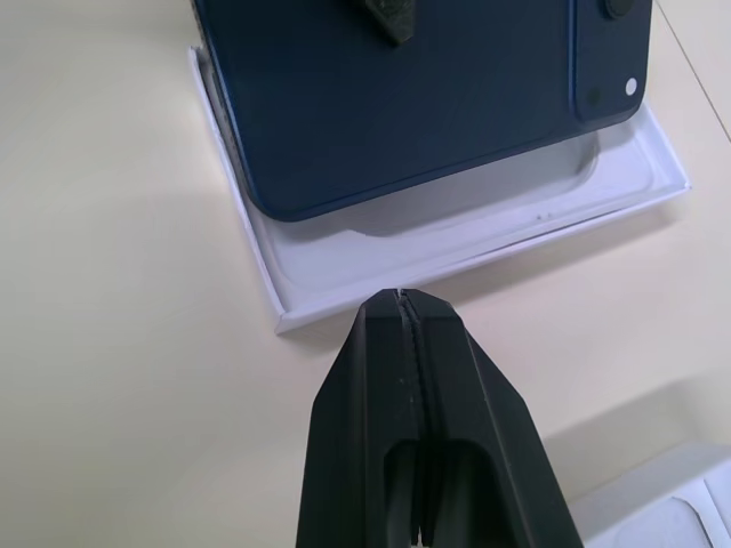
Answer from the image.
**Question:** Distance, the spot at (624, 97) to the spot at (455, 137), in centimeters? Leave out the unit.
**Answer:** 7.4

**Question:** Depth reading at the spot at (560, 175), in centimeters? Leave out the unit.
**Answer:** 17.4

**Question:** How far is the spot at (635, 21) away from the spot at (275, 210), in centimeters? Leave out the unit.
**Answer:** 14.2

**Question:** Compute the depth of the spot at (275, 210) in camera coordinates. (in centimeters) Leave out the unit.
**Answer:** 13.3

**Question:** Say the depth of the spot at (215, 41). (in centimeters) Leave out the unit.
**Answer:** 12.0

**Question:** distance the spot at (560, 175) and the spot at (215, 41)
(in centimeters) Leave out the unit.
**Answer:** 13.1

